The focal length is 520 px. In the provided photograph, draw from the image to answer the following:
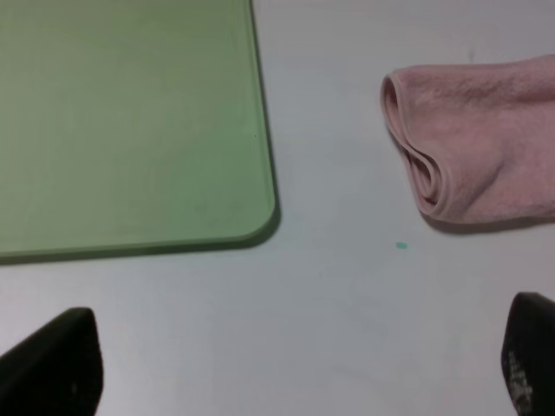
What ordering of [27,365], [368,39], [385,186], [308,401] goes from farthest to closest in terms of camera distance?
[368,39]
[385,186]
[308,401]
[27,365]

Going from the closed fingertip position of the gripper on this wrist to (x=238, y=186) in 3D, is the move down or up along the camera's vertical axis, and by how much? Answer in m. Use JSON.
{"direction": "up", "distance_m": 0.052}

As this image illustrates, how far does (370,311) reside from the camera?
0.390 metres

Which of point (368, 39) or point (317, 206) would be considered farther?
point (368, 39)

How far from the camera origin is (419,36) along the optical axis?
0.574 metres

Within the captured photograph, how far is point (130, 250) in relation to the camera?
0.403 metres

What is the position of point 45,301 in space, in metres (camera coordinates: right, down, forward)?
(-0.170, 0.064, 0.381)

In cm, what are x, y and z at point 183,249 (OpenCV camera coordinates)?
(-7.7, 2.9, 40.9)

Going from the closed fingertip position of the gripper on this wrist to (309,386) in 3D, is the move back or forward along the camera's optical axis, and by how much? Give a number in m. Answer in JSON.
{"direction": "forward", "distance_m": 0.233}

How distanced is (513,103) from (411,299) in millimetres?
208

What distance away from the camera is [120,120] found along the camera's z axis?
0.477 meters

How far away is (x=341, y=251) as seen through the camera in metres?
0.418

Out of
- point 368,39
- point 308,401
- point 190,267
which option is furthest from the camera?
point 368,39

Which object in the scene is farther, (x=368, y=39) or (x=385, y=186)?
(x=368, y=39)

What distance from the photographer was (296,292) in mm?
395

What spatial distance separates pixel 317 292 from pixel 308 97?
21.0cm

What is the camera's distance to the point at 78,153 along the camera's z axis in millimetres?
453

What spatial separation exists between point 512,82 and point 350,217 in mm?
189

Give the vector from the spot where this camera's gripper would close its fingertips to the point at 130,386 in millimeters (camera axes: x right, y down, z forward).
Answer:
(-103, 85, 227)

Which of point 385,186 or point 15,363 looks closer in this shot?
point 15,363

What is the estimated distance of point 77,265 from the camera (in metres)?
0.398

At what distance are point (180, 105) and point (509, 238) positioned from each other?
1.022ft

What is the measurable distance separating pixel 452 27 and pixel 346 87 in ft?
0.525

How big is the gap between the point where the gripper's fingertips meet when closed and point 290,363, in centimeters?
25.2

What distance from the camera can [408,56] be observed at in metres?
0.556

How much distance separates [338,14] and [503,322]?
0.376 m

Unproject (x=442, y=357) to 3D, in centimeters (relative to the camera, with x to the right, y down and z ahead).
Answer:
(11.3, 10.3, 37.4)
